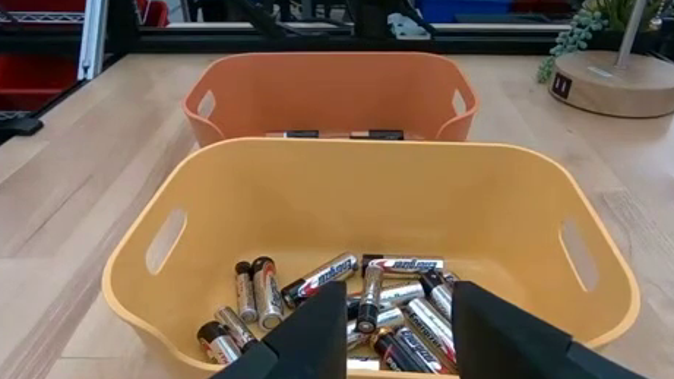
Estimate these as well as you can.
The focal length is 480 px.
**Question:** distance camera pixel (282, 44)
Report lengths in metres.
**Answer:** 0.716 meters

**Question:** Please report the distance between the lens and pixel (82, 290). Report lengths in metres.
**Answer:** 0.286 meters

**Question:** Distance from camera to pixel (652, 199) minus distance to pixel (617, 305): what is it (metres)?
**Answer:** 0.187 meters

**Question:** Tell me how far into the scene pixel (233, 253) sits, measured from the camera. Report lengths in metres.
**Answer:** 0.290 meters

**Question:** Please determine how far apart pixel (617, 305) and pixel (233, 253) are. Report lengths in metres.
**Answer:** 0.207 meters

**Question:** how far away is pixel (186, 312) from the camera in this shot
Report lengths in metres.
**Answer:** 0.246 meters

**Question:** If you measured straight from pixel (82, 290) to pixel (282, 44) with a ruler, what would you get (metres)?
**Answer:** 0.515 meters

